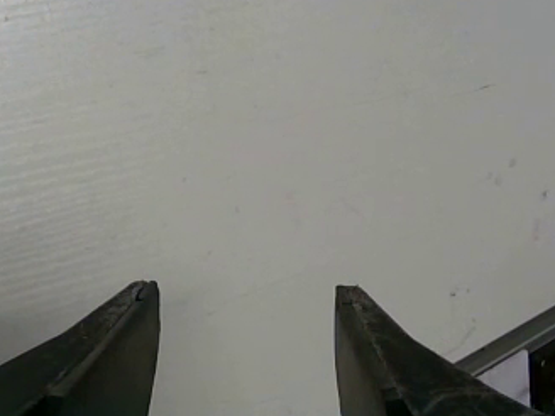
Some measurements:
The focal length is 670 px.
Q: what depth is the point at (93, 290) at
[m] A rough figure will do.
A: 0.27m
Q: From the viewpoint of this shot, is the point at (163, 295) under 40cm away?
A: Yes
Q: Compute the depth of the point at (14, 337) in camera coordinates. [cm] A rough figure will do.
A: 26cm
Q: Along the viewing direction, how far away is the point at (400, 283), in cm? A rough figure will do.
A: 36cm
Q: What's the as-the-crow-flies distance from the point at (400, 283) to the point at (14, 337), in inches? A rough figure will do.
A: 8in
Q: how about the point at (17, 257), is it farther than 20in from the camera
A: No
